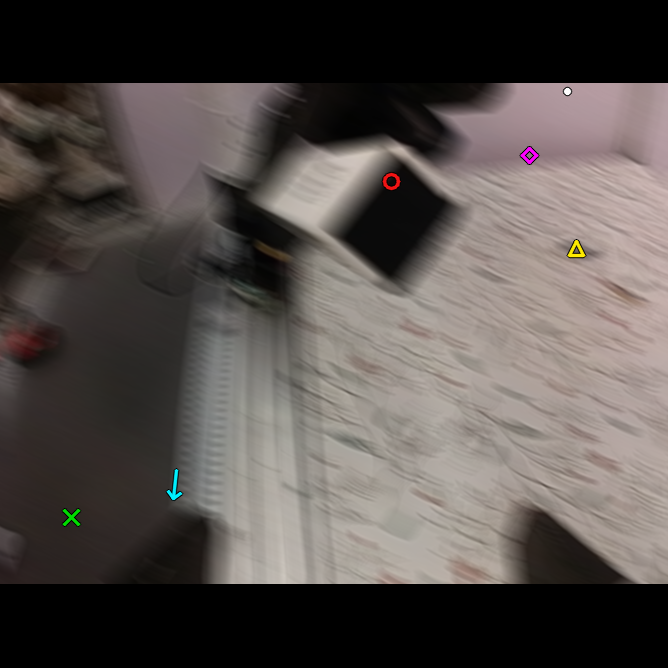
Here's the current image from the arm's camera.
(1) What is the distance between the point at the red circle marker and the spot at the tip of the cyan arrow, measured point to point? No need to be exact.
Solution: 41 cm
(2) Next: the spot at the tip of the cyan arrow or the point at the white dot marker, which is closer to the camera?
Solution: the spot at the tip of the cyan arrow
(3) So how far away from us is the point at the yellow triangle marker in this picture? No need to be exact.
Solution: 56 cm
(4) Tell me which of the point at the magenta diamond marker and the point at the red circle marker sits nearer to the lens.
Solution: the point at the red circle marker
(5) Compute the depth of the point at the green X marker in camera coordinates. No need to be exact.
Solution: 40 cm
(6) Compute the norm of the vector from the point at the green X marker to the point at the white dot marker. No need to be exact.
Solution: 101 cm
